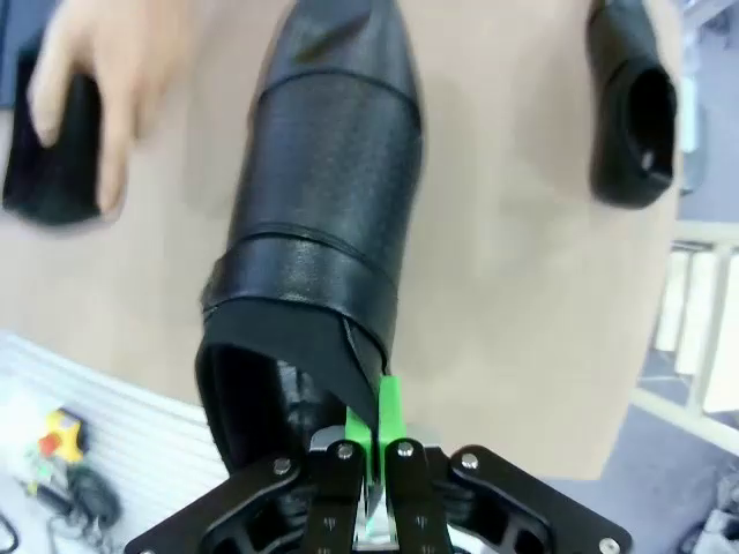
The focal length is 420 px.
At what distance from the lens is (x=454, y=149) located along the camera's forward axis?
38.9cm

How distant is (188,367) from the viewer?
453mm

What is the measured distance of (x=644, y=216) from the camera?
0.372 meters

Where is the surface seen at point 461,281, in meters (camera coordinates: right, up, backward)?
(0.090, 0.002, -0.405)

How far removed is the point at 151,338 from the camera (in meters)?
0.455

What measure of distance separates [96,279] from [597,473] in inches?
26.09

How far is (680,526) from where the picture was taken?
4.220 feet

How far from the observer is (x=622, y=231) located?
37.8cm

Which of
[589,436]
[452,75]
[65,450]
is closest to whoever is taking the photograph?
[452,75]

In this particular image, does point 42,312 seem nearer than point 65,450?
Yes

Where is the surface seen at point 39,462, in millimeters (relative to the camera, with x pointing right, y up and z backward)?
(-683, -370, -619)

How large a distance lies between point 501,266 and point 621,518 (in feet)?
5.321

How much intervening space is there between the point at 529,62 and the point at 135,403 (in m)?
0.759

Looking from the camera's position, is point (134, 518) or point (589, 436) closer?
point (589, 436)

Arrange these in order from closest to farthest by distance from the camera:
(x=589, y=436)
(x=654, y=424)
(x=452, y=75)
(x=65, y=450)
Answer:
(x=452, y=75), (x=589, y=436), (x=65, y=450), (x=654, y=424)

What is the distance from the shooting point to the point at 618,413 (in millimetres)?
403

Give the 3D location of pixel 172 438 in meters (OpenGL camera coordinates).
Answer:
(-0.334, -0.263, -0.628)

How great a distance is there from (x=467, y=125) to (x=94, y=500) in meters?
0.937

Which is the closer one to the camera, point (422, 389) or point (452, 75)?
point (452, 75)

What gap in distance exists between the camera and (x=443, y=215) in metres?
0.399

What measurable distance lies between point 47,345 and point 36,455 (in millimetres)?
364

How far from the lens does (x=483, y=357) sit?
0.412 m

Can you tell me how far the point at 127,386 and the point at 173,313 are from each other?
0.980 ft
